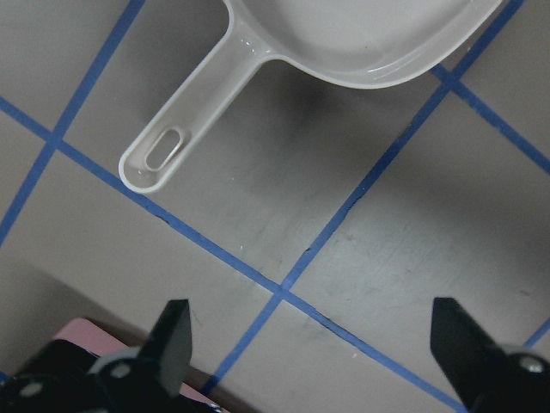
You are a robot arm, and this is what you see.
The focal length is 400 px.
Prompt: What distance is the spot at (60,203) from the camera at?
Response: Approx. 35.0 cm.

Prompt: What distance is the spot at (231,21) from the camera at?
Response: Approx. 25.6 cm.

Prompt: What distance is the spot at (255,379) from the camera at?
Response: Approx. 40.5 cm.

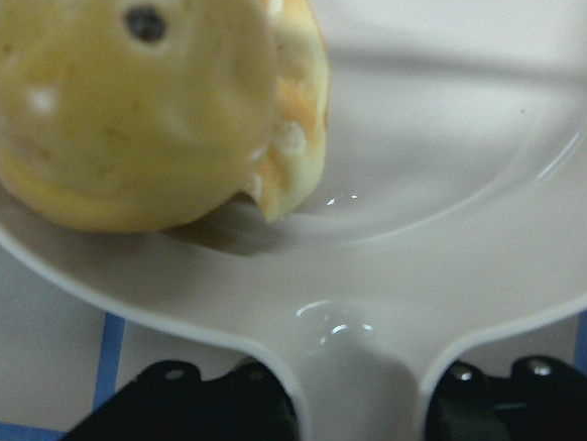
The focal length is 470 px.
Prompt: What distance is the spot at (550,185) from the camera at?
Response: Approx. 17.2 cm.

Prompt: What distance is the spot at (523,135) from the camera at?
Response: Approx. 17.8 cm.

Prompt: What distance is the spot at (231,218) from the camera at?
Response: Approx. 17.5 cm.

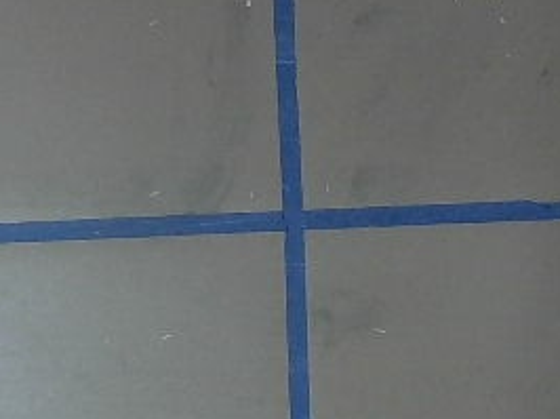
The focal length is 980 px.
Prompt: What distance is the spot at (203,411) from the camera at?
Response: Approx. 48.2 cm.

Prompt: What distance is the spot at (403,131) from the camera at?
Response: Approx. 47.5 cm.

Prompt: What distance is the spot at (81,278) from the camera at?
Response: Approx. 47.8 cm.

